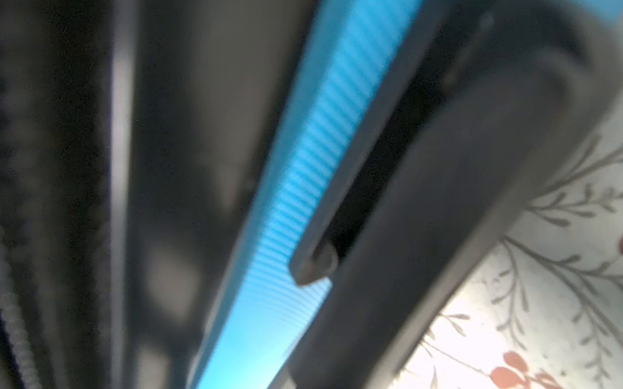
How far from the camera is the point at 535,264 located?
9.9 cm

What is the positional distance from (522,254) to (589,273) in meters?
0.016

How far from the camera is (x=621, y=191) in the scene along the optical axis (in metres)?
0.082

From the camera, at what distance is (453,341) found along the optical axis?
122 millimetres

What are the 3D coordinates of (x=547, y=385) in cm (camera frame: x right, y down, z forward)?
(6.4, 4.8, 9.9)

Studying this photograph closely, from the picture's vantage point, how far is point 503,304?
107 millimetres

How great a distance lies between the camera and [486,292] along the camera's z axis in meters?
0.111

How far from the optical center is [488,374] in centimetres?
11.3

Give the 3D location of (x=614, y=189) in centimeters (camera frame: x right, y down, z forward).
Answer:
(6.8, -0.1, 8.3)

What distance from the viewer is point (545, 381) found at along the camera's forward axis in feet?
0.326

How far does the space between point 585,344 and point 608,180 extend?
0.038 m

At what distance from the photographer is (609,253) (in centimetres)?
8.5

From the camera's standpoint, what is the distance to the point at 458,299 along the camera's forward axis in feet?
0.390

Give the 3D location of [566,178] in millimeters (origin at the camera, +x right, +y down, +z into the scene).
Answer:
(62, -4, 91)
